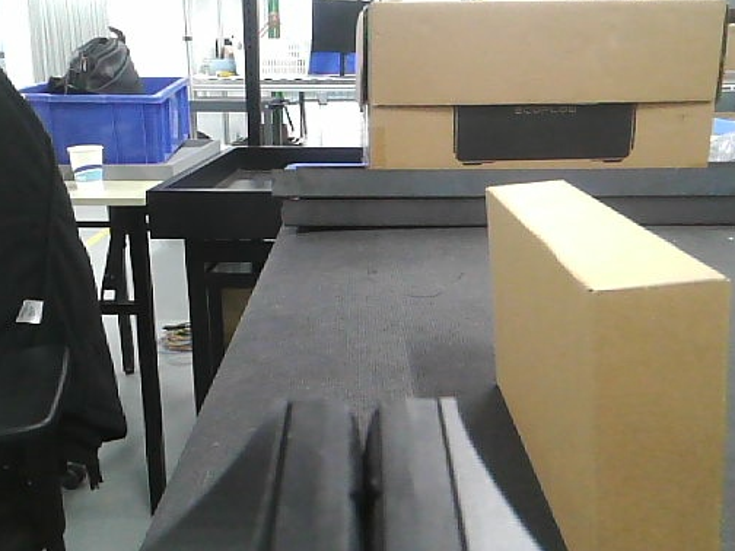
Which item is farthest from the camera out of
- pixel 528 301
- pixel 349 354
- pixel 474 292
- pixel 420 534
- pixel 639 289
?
pixel 474 292

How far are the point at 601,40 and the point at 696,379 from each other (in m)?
0.78

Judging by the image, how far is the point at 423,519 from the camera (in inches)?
3.11

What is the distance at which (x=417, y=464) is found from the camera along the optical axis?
0.289 feet

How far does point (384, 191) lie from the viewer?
0.99 m

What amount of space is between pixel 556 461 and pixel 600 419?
7.7 cm

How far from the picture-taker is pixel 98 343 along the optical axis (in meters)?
1.08

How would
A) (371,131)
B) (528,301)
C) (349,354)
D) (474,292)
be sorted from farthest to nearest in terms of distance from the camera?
(371,131), (474,292), (349,354), (528,301)

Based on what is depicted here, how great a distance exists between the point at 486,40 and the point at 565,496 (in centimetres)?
73.3

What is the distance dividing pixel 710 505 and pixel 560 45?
30.46 inches

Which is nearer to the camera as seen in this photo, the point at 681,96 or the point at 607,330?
the point at 607,330

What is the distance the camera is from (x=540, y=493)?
0.41 metres

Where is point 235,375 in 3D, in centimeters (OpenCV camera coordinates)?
(-10.5, 7.9, 57.3)

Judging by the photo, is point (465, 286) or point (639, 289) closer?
point (639, 289)

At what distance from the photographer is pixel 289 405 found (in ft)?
0.33

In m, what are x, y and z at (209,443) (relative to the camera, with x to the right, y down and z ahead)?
(-0.103, 0.110, 0.472)

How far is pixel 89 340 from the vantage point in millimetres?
1065

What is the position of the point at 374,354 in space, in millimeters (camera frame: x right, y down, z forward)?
(6, 66, 601)

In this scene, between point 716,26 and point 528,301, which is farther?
point 716,26

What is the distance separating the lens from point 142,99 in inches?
67.01

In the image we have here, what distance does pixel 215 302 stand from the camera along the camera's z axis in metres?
1.65

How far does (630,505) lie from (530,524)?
0.08m

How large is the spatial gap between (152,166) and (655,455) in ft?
5.22
